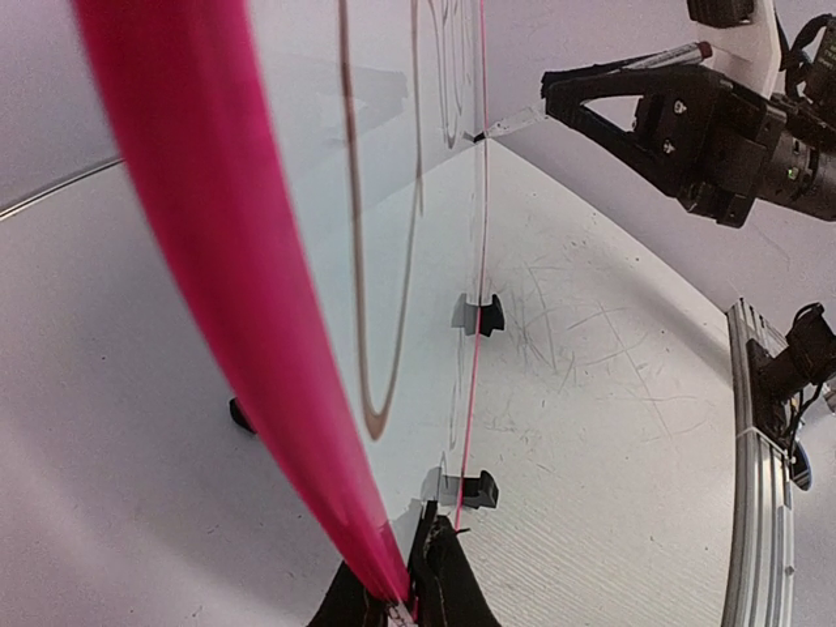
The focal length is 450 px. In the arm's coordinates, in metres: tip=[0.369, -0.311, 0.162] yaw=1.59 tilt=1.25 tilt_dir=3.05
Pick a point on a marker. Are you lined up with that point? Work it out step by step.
Marker: at (692, 52)
Where the gripper would land if it went straight down: (312, 600)
Offset right in the image ≈ 0.104 m
Offset up in the image ≈ 0.169 m
Image right, in the arm's axes = (cos(yaw), sin(yaw)) = (cos(1.59), sin(1.59)) = (-0.019, 1.000)
Image up, in the arm's axes = (-sin(yaw), cos(yaw)) = (-1.000, -0.019)
Move = offset right × image right + offset up × image up = 0.104 × (-0.019, 1.000) + 0.169 × (-1.000, -0.019) = (-0.171, 0.101) m
Goal = tip + move = (0.369, -0.311) + (-0.171, 0.101) = (0.198, -0.210) m
Distance to move = √((-0.171)² + 0.101²) = 0.199 m
Lined up (within 0.02 m)? 0.199 ≥ 0.02, so no
